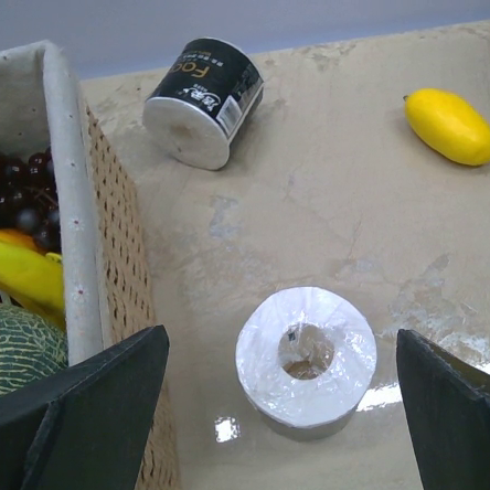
Which side of the fruit box located at (18, 96) would you tap to send it away from the middle of the picture, right or left? Answer in JSON.
Answer: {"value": "right"}
Suppose the image were accidentally flipped horizontally. Would the roll located at (305, 348) then show up to the right or left of the yellow fruit located at (447, 124)? Answer in JSON.
Answer: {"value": "right"}
Measuring sideways from the fruit box located at (18, 96), which edge of the frame, left or right, could a ruler reach only in the longest distance? Answer in JSON.
Answer: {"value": "right"}
If the wrist camera were aimed at the yellow fruit located at (447, 124), which way should it pan to aim at the roll located at (305, 348), right or left? Answer in JSON.
Answer: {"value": "left"}
At a constant speed, which of the roll located at (305, 348) or the yellow fruit located at (447, 124) would the camera reach later if heading straight for it? Answer in JSON.
Answer: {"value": "the yellow fruit"}
In top-left-origin pixel coordinates, is the y of the roll located at (305, 348) minus the y of the yellow fruit located at (447, 124) negative or positive? Answer in JSON.
Answer: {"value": "positive"}
